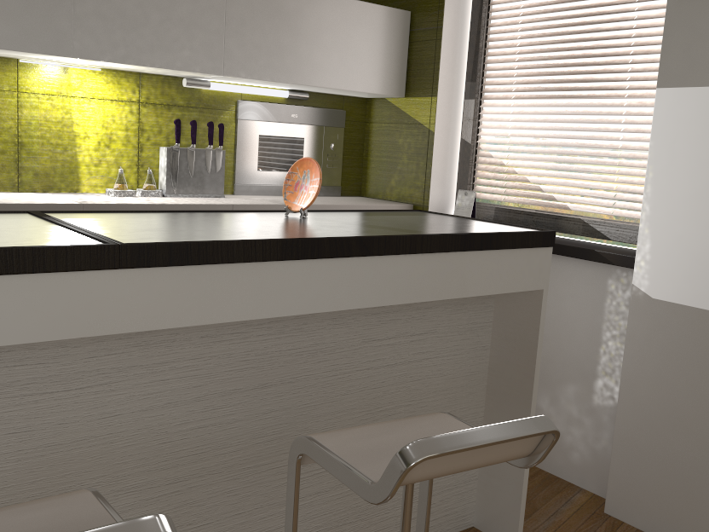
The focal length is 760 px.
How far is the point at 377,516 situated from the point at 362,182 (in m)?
2.20

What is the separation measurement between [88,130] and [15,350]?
5.99 ft

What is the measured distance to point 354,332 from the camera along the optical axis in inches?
90.7

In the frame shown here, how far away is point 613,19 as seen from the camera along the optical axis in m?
3.20

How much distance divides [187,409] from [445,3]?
255 centimetres

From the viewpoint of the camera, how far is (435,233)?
2.23 meters

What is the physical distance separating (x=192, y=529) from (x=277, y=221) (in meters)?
0.91

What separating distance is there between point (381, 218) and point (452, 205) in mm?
1468

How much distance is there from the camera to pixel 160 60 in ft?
10.2

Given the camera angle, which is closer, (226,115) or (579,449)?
(579,449)

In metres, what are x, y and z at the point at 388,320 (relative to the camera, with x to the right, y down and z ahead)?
(0.11, 0.17, 2.38)

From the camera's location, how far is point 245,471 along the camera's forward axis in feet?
7.02

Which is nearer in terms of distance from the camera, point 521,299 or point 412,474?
point 412,474

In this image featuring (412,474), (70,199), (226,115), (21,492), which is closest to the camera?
(412,474)

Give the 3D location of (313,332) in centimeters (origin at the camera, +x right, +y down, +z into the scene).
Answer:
(-12, 20, 221)

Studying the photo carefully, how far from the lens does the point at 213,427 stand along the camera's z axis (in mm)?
2050

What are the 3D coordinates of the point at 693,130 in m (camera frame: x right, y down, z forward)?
(1.18, -0.47, 2.64)

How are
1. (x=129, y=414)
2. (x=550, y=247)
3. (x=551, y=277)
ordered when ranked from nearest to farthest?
(x=129, y=414)
(x=550, y=247)
(x=551, y=277)

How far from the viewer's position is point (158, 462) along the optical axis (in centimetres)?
196

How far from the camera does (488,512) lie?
2.75m

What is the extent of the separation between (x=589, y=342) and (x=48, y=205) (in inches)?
86.9

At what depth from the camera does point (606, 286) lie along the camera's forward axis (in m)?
3.07

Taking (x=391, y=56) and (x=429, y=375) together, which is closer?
(x=429, y=375)
